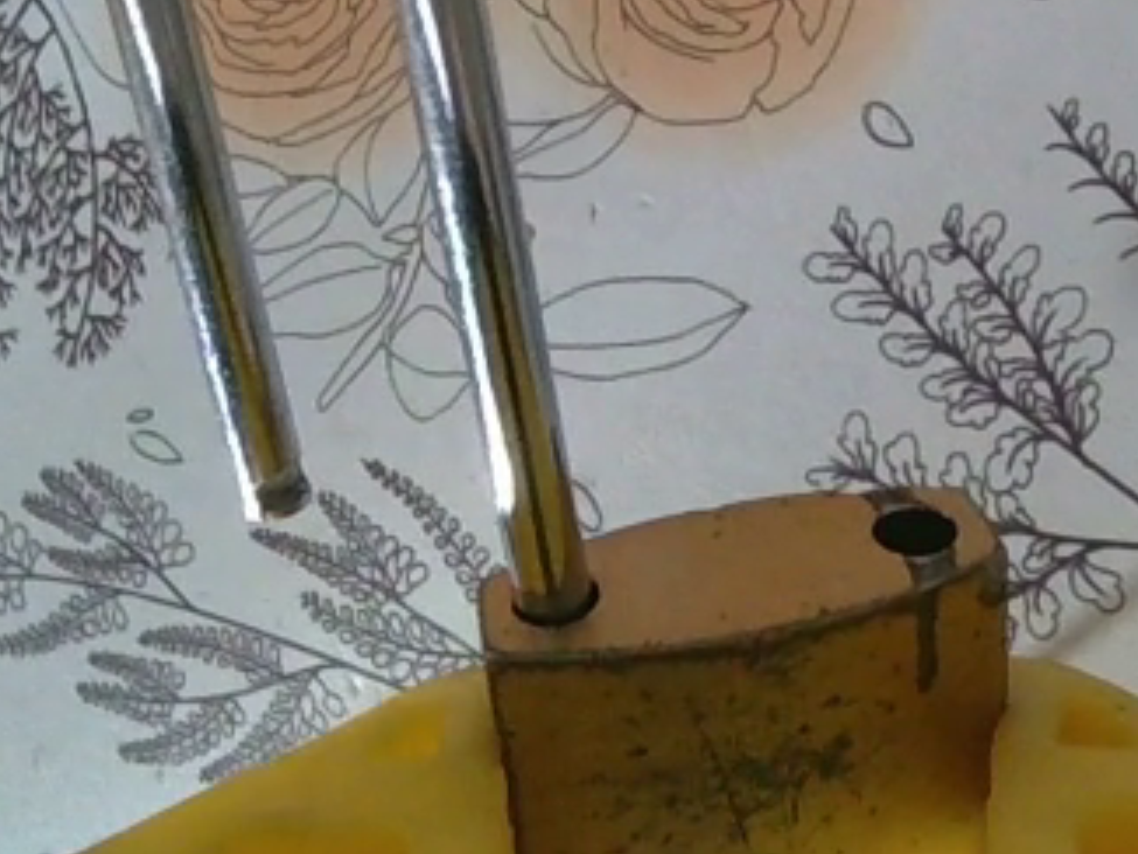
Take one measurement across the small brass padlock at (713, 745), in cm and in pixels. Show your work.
Actual size ≈ 3.0 cm
Opposite edges: (510, 777), (1001, 702)
Size in the image = √((1001 − 510)² + (777 − 702)²) = 497 px
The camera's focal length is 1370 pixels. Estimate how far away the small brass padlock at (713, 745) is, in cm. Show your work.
Distance = focal length × actual size ÷ size in the image = 1370 × 3.0 ÷ 497 = 8.3 cm
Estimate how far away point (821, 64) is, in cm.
11.0
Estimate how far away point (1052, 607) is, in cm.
10.3
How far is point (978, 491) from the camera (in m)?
0.105
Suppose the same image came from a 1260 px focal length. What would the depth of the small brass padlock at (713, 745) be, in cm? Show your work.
Distance = focal length × actual size ÷ size in the image = 1260 × 3.0 ÷ 497 = 7.6 cm
